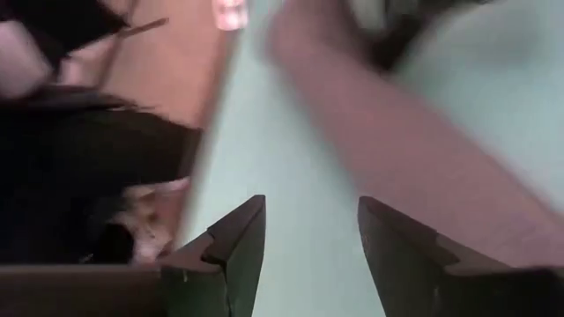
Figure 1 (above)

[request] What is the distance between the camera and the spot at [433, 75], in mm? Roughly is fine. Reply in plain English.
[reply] The distance from the camera to the spot at [433, 75] is 230 mm.
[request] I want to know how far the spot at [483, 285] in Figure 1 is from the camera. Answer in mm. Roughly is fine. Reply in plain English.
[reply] The estimated depth of the spot at [483, 285] in Figure 1 from the camera is 47 mm.
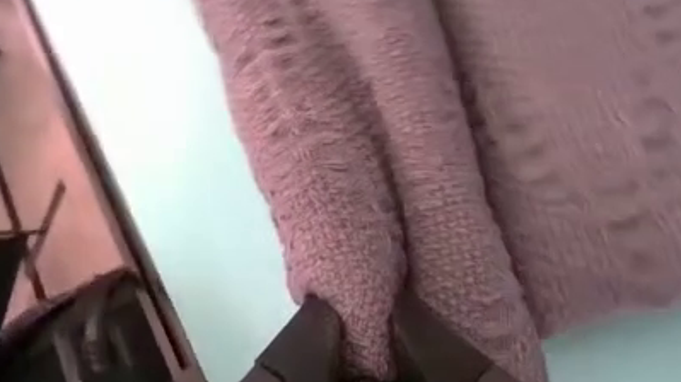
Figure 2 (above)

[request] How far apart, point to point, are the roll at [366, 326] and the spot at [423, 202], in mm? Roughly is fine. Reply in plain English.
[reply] The actual distance between the roll at [366, 326] and the spot at [423, 202] is close to 35 mm.
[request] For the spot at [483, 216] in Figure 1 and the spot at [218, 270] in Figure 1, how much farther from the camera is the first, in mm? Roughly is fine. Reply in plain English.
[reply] The depth of the spot at [483, 216] in Figure 1 minus the depth of the spot at [218, 270] in Figure 1 comes out to 131 mm.
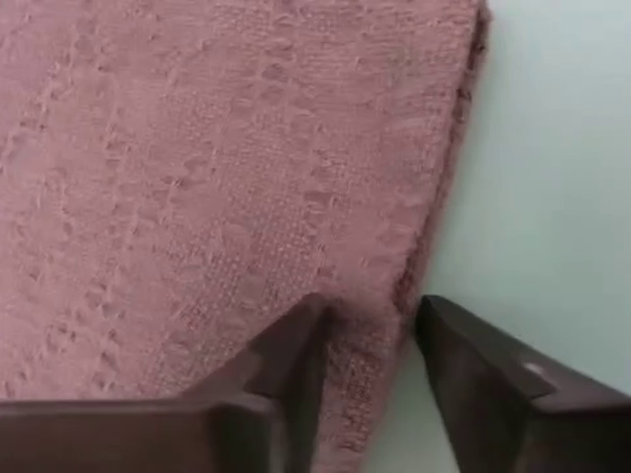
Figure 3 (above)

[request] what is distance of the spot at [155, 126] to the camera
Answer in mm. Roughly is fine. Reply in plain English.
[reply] The camera is separated from the spot at [155, 126] by 126 mm.
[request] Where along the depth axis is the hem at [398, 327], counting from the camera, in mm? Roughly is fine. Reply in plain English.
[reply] In camera coordinates, the hem at [398, 327] has a depth of 104 mm.
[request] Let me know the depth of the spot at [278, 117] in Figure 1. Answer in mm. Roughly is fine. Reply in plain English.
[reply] Looking through the camera, the spot at [278, 117] in Figure 1 is about 263 mm away.
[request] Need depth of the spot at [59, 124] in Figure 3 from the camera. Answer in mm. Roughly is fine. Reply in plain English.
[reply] Seen from the camera, the spot at [59, 124] in Figure 3 lies at a depth of 138 mm.
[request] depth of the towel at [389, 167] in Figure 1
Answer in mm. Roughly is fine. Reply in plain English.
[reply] The photo places the towel at [389, 167] in Figure 1 at a depth of 217 mm.
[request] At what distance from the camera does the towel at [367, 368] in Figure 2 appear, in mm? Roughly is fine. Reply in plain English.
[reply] Relative to the camera, the towel at [367, 368] in Figure 2 sits at a depth of 94 mm.
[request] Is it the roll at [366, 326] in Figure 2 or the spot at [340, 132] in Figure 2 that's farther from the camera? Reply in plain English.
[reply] Ranking the roll at [366, 326] in Figure 2 and the spot at [340, 132] in Figure 2 by depth, the farther comes out as the spot at [340, 132] in Figure 2.
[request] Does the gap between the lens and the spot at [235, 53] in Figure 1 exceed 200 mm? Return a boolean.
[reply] true
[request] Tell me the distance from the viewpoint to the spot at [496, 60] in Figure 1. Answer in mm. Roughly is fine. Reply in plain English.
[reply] From where the picture was taken, the spot at [496, 60] in Figure 1 is about 217 mm away.
